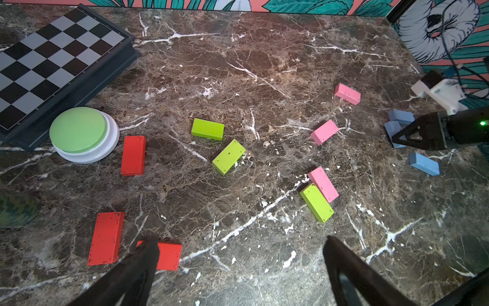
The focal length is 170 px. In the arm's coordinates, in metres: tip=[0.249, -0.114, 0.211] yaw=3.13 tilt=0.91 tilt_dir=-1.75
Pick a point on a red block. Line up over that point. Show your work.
Red block: pixel (169, 256)
Going straight down, the gripper lands at: (213, 235)
Error right in the image: about -0.063 m
Error up in the image: about -0.024 m
Image right, in the arm's axes = (cos(yaw), sin(yaw)) = (cos(3.13), sin(3.13)) = (-1.000, 0.012)
Image up, in the arm's axes = (-sin(yaw), cos(yaw)) = (-0.012, -1.000)
Move = error right * image right + error up * image up = -0.063 * (-1.000, 0.012) + (-0.024) * (-0.012, -1.000) = (0.063, 0.023) m
Goal = tip + move = (0.249, -0.114) + (0.063, 0.023) = (0.312, -0.091) m
Length of the move = sqrt(0.063^2 + 0.023^2) = 0.067 m
Lined up to begin with (within 0.02 m)? 0.067 >= 0.02, so no
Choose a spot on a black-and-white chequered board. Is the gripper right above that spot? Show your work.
Black-and-white chequered board: pixel (53, 66)
Going straight down, the gripper lands at: (213, 235)
Error right in the image: about -0.280 m
Error up in the image: about 0.237 m
Image right, in the arm's axes = (cos(yaw), sin(yaw)) = (cos(3.13), sin(3.13)) = (-1.000, 0.012)
Image up, in the arm's axes = (-sin(yaw), cos(yaw)) = (-0.012, -1.000)
Move = error right * image right + error up * image up = -0.280 * (-1.000, 0.012) + 0.237 * (-0.012, -1.000) = (0.277, -0.240) m
Goal = tip + move = (0.249, -0.114) + (0.277, -0.240) = (0.526, -0.354) m
Length of the move = sqrt(0.277^2 + (-0.240)^2) = 0.367 m
Lined up (within 0.02 m)? 0.367 >= 0.02, so no
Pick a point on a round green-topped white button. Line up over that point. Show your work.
Round green-topped white button: pixel (80, 129)
Going straight down, the gripper lands at: (213, 235)
Error right in the image: about -0.213 m
Error up in the image: about 0.138 m
Image right, in the arm's axes = (cos(yaw), sin(yaw)) = (cos(3.13), sin(3.13)) = (-1.000, 0.012)
Image up, in the arm's axes = (-sin(yaw), cos(yaw)) = (-0.012, -1.000)
Move = error right * image right + error up * image up = -0.213 * (-1.000, 0.012) + 0.138 * (-0.012, -1.000) = (0.211, -0.141) m
Goal = tip + move = (0.249, -0.114) + (0.211, -0.141) = (0.460, -0.255) m
Length of the move = sqrt(0.211^2 + (-0.141)^2) = 0.254 m
Lined up to begin with (within 0.02 m)? 0.254 >= 0.02, so no
